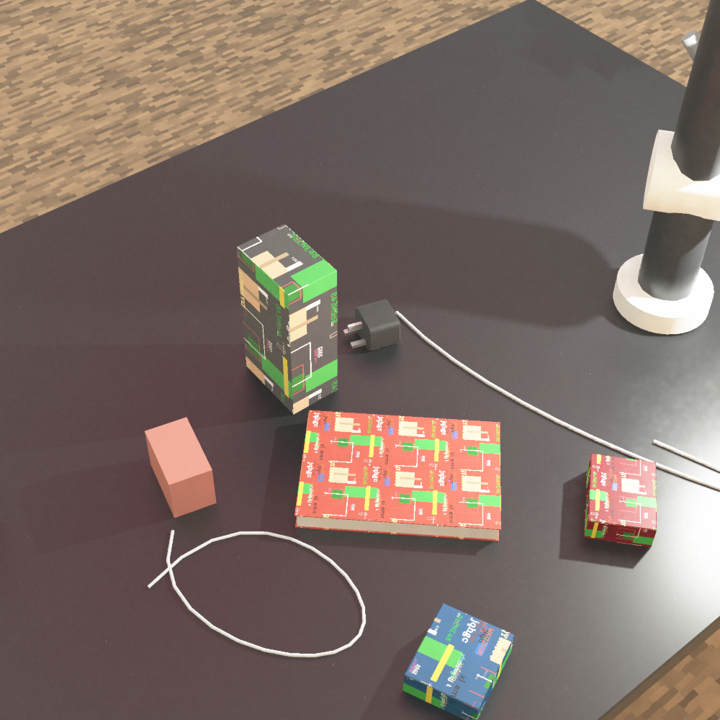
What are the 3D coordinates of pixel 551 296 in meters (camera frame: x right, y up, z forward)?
(0.231, 0.077, 1.431)

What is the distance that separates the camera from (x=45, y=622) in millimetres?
1115

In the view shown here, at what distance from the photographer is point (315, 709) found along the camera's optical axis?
3.471 feet

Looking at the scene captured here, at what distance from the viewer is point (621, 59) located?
5.879 feet

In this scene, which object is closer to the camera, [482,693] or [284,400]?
[482,693]

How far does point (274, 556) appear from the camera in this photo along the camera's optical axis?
117.0 cm

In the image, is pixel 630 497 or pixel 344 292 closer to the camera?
pixel 630 497

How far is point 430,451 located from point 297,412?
16.0 centimetres

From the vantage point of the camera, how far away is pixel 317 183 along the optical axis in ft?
5.172

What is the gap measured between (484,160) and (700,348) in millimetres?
419

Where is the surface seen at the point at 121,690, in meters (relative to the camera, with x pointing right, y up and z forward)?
(-0.215, -0.297, 1.069)

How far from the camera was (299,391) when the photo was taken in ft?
4.187

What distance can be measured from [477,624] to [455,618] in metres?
0.021

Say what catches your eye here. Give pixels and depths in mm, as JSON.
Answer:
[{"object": "box", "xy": [289, 317], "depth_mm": 1188}]

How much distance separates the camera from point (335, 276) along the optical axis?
47.06 inches

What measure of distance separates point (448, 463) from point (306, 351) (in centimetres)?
18.8

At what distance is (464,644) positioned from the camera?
1.072m

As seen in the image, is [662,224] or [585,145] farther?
[585,145]
